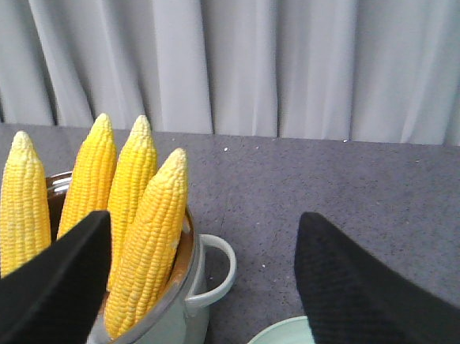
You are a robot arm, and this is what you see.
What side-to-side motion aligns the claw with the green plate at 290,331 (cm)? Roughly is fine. right 8 cm
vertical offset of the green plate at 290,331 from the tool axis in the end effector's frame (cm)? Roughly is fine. down 24 cm
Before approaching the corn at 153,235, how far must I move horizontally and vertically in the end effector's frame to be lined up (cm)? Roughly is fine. left 4 cm; down 12 cm
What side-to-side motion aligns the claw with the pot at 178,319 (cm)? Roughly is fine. left 2 cm
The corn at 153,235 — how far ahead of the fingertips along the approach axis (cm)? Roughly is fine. 19 cm
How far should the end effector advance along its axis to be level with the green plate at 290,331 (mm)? 195 mm
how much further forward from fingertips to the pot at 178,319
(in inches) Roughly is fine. 6 in
